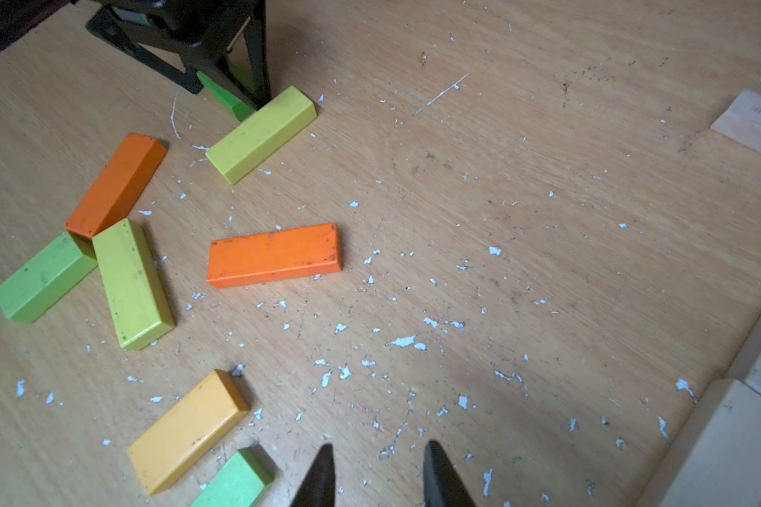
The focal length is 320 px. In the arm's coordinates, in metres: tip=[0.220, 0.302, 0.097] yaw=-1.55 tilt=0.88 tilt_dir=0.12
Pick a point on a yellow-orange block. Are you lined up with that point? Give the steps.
Yellow-orange block: at (208, 411)
Spot straight below the gripper: (390, 444)
Gap right in the picture: about -0.101 m
Gap up in the picture: about 0.015 m
Picture right, in the arm's axes = (cos(yaw), sin(yaw)) = (cos(-1.55), sin(-1.55)) = (0.021, -1.000)
Picture up, in the arm's axes = (-sin(yaw), cos(yaw)) = (1.000, 0.021)
Move = gap right * picture right + gap up * picture up = -0.101 * (0.021, -1.000) + 0.015 * (1.000, 0.021) = (0.013, 0.101) m
Target = tip + move = (0.220, 0.302) + (0.013, 0.101) = (0.233, 0.403) m
Distance to move = sqrt(0.013^2 + 0.101^2) = 0.102 m
Lined up (within 0.02 m)? 0.102 >= 0.02, so no
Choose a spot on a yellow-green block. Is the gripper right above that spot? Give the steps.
Yellow-green block: at (141, 313)
Spot straight below the gripper: (390, 444)
Gap right in the picture: about -0.159 m
Gap up in the picture: about 0.069 m
Picture right, in the arm's axes = (cos(yaw), sin(yaw)) = (cos(-1.55), sin(-1.55)) = (0.021, -1.000)
Picture up, in the arm's axes = (-sin(yaw), cos(yaw)) = (1.000, 0.021)
Move = gap right * picture right + gap up * picture up = -0.159 * (0.021, -1.000) + 0.069 * (1.000, 0.021) = (0.066, 0.160) m
Target = tip + move = (0.220, 0.302) + (0.066, 0.160) = (0.286, 0.462) m
Distance to move = sqrt(0.066^2 + 0.160^2) = 0.173 m
Lined up (within 0.02 m)? 0.173 >= 0.02, so no
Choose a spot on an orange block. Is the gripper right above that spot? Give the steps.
Orange block: at (106, 204)
Spot straight below the gripper: (390, 444)
Gap right in the picture: about -0.211 m
Gap up in the picture: about 0.150 m
Picture right, in the arm's axes = (cos(yaw), sin(yaw)) = (cos(-1.55), sin(-1.55)) = (0.021, -1.000)
Picture up, in the arm's axes = (-sin(yaw), cos(yaw)) = (1.000, 0.021)
Move = gap right * picture right + gap up * picture up = -0.211 * (0.021, -1.000) + 0.150 * (1.000, 0.021) = (0.146, 0.214) m
Target = tip + move = (0.220, 0.302) + (0.146, 0.214) = (0.366, 0.516) m
Distance to move = sqrt(0.146^2 + 0.214^2) = 0.259 m
Lined up (within 0.02 m)? 0.259 >= 0.02, so no
